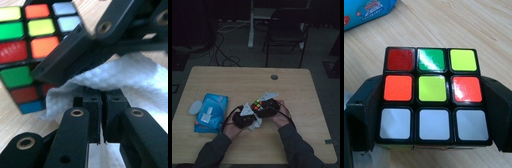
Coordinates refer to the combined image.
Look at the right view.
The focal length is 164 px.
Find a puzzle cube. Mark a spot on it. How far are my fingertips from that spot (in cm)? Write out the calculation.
Where the fingertips would meet: at (426, 89), depth ~ 11.2 cm
Puzzle cube: at (433, 94), depth ~ 7.7 cm
Ahead = object depth - fingertip depth = 7.7 - 11.2 = -3.5 cm
Right of the fingertips ~ 0.1 cm
Down from the fingertips ~ 0.0 cm
Total distance = sqrt(ahead**2 + right**2 + down**2) = sqrt((-3.5)**2 + 0.1**2 + 0.0**2) = 3.5 cm
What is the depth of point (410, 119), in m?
0.072
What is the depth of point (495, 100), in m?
0.071
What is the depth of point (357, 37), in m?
0.235
